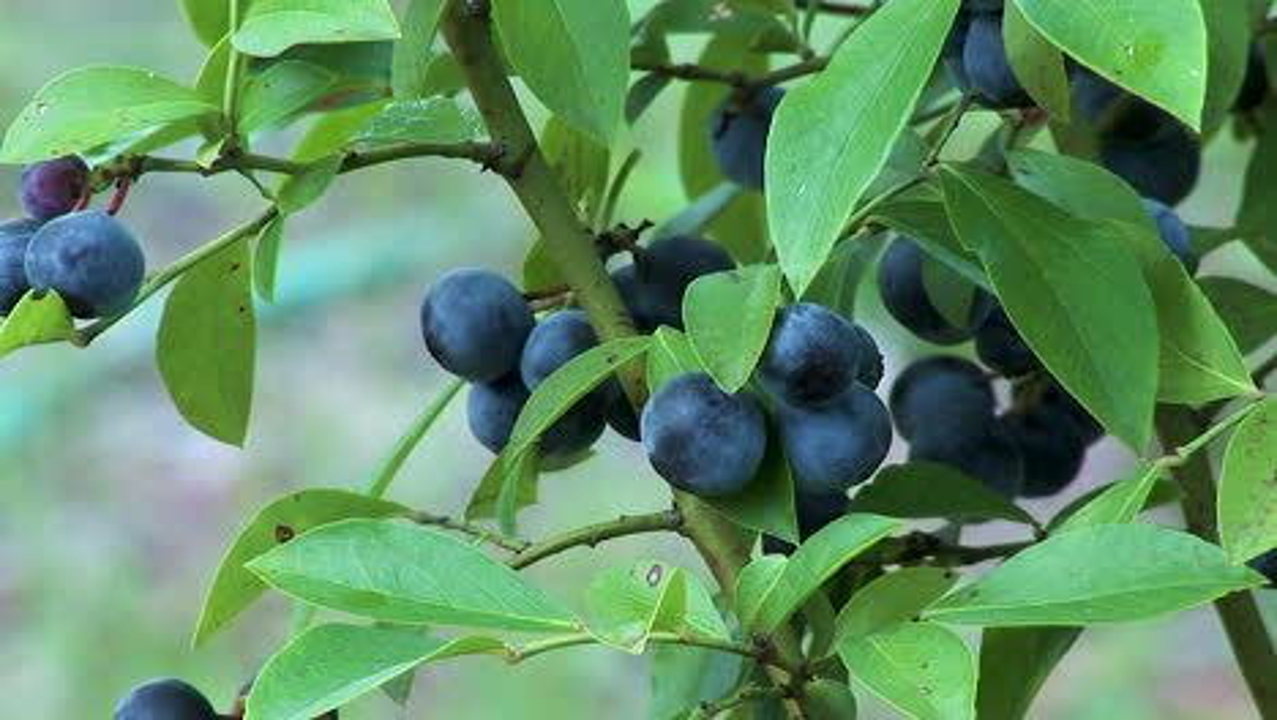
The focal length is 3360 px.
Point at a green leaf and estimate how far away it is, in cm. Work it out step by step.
Pixel: (1098, 579)
Edge pixels: (931, 606), (1261, 576)
Apparent size = sqrt((1261 - 931)^2 + (606 - 576)^2) = 331 px
Physical size ≈ 3.9 cm
Distance from the camera = focal length * physical size / apparent size = 3360 * 3.9 / 331 = 39.6 cm
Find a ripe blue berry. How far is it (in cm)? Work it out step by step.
Pixel: (702, 435)
Edge pixels: (650, 399), (757, 470)
Apparent size = sqrt((757 - 650)^2 + (470 - 399)^2) = 128 px
Physical size ≈ 1.6 cm
Distance from the camera = focal length * physical size / apparent size = 3360 * 1.6 / 128 = 42.0 cm
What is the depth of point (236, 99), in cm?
43.5
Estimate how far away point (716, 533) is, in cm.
45.3
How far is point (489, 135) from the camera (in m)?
0.462
